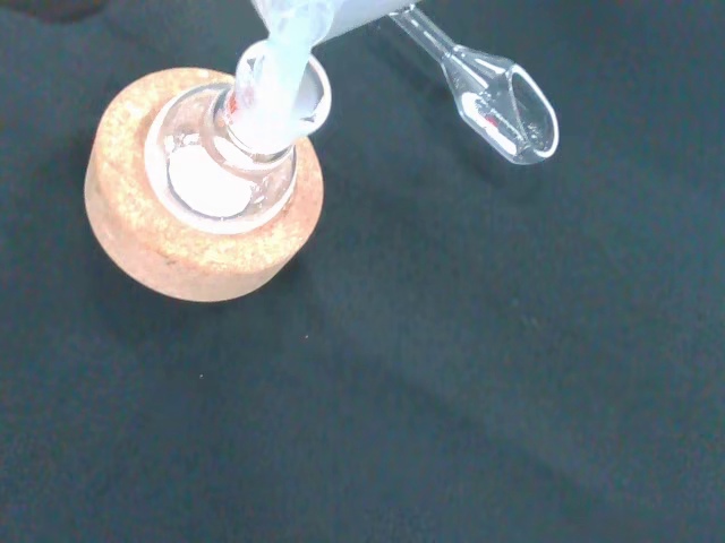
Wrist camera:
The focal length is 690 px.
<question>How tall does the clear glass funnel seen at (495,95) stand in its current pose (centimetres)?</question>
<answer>about 2.6 cm</answer>
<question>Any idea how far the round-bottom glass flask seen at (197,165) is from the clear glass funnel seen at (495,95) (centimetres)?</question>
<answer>about 17.5 cm</answer>
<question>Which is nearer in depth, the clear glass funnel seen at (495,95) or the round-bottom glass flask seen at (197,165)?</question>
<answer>the round-bottom glass flask</answer>
